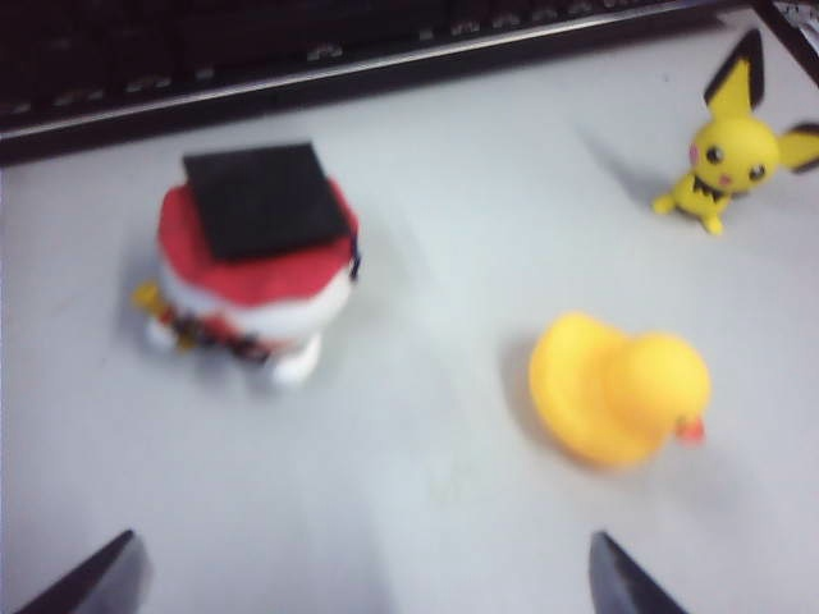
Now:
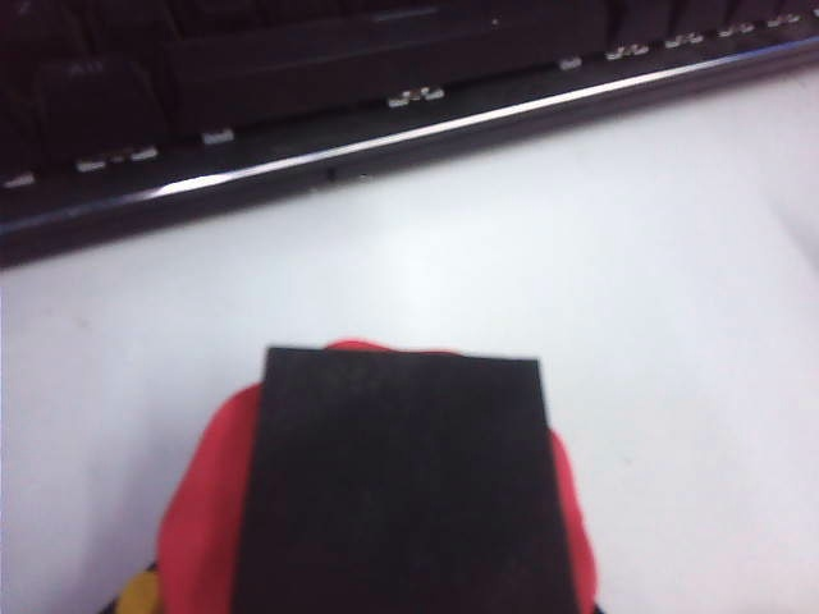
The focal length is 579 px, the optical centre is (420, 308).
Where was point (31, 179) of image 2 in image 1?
[101, 94]
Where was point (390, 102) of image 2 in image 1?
[309, 57]
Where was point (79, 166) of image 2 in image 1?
[127, 89]
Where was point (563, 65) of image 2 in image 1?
[421, 37]
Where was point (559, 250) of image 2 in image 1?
[422, 146]
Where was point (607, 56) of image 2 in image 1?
[451, 32]
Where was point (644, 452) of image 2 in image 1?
[463, 245]
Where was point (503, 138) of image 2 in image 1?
[389, 86]
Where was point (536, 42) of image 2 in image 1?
[399, 20]
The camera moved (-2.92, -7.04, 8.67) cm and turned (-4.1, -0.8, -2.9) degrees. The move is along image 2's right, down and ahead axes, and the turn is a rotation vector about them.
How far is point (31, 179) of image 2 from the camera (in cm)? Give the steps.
Same point in image 1: (101, 94)
Lens distortion: small
Without the rotation = (101, 94) rotated by (4.1, 0.8, 2.9) degrees = (114, 31)
Disparity in y = 31 − 179 = -148 px
Pixels from centre = 31 − 308 = -277 px
Depth = (focal length × move down − pixels from centre × move ahead) / disparity = (579 × (-7.04) − (-277) × 8.67) / (-148) = (-4076.16 − (-2401.59)) / (-148) = -1674.57 / (-148) = 11.3 cm
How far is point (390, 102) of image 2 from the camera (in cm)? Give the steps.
Same point in image 1: (309, 57)
Lens distortion: small
Without the rotation = (309, 57) rotated by (4.1, 0.8, 2.9) degrees = (328, 1)
Disparity in y = 1 − 102 = -101 px
Pixels from centre = 1 − 308 = -307 px
Depth = (focal length × move down − pixels from centre × move ahead) / disparity = (579 × (-7.04) − (-307) × 8.67) / (-101) = (-4076.16 − (-2661.69)) / (-101) = -1414.47 / (-101) = 14.0 cm
